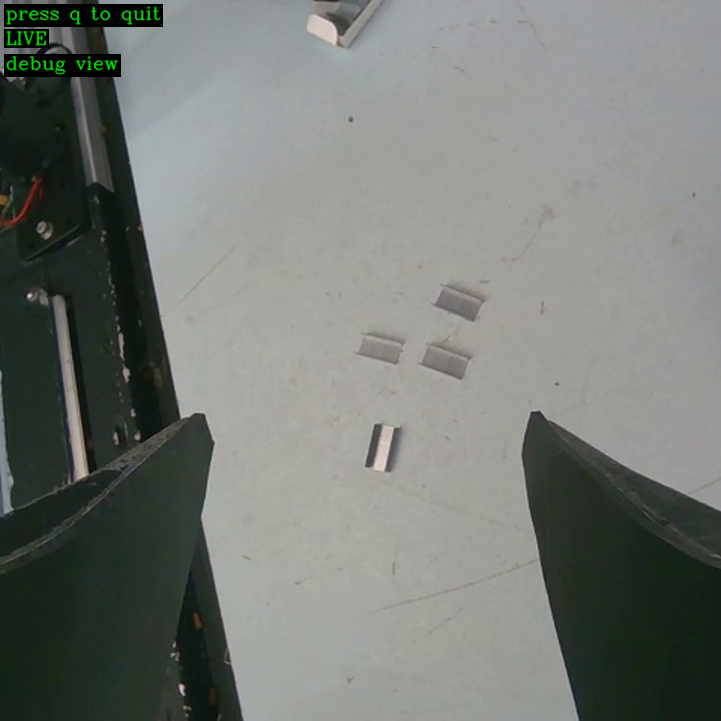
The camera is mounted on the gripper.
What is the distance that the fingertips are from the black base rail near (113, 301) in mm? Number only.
390
